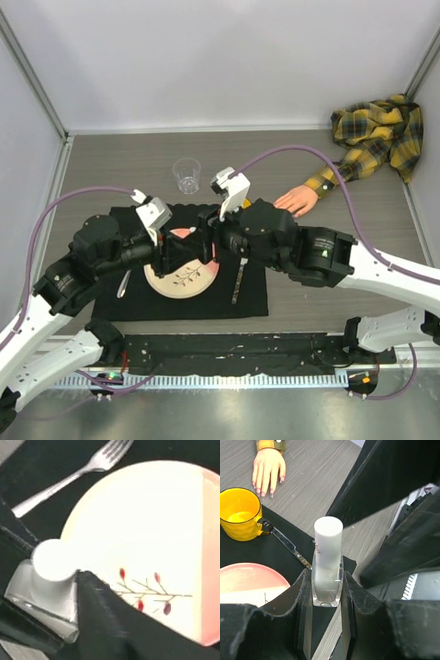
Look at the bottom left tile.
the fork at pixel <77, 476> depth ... 51.4 cm.
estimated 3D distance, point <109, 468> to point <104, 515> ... 6.1 cm.
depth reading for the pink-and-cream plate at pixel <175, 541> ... 46.5 cm.
